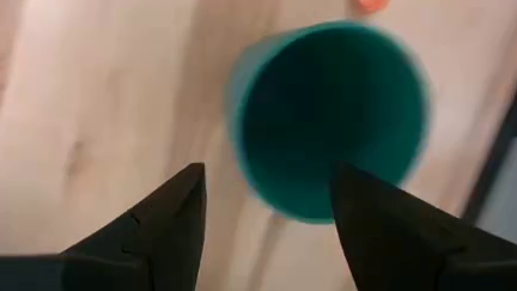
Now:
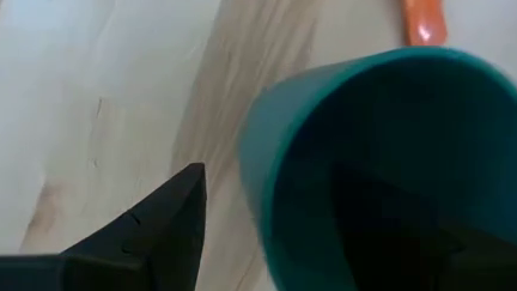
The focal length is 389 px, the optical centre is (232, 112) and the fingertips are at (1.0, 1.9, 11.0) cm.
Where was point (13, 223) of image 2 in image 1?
[53, 171]
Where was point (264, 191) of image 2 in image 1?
[238, 134]
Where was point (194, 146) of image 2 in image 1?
[190, 99]
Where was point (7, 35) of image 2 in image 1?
[35, 24]
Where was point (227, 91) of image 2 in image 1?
[212, 54]
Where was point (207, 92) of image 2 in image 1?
[195, 57]
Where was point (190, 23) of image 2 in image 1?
[176, 3]
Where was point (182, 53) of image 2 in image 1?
[171, 30]
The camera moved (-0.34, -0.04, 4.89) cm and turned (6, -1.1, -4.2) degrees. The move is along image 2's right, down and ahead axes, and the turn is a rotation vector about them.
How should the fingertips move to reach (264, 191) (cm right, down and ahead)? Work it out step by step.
Same point in image 1: (238, 134)
Lens distortion: small
Without the rotation = (238, 134) rotated by (-6, 1.1, 4.2) degrees = (242, 176)
Parallax in x = 242 - 264 = -22 px
Pixels from centre = 242 - 232 = 10 px
Depth = (focal length * move right - pixels from centre * move ahead) / parallax = (389 * (-0.34) - 10 * 4.89) / (-22) = (-132.26 - 48.9) / (-22) = -181.16 / (-22) = 8.2 cm
Right of the camera = (x - centre x) * depth / focal length = (264 - 232) * 8.2 / 389 = 0.7 cm
Down from the camera = (y - centre y) * depth / focal length = (191 - 112) * 8.2 / 389 = 1.7 cm
Offset = (right, down, depth) - fingertips = (0.7, 1.7, 8.2) - (1.0, 1.9, 11.0) = (-0.3, -0.2, -2.8) cm
Between the fingers? maybe
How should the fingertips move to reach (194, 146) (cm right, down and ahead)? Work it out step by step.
Same point in image 1: (190, 99)
Lens distortion: small
Without the rotation = (190, 99) rotated by (-6, 1.1, 4.2) degrees = (197, 137)
Parallax in y = 137 - 146 = -9 px, too small to triangulate
Depth: about 18.2 cm
Right of the camera = (x - centre x) * depth / focal length = (194 - 232) * 18.2 / 389 = -1.8 cm
Down from the camera = (y - centre y) * depth / focal length = (146 - 112) * 18.2 / 389 = 1.6 cm
Offset = (right, down, depth) - fingertips = (-1.8, 1.6, 18.2) - (1.0, 1.9, 11.0) = (-2.8, -0.3, 7.2) cm
Between the fingers? no
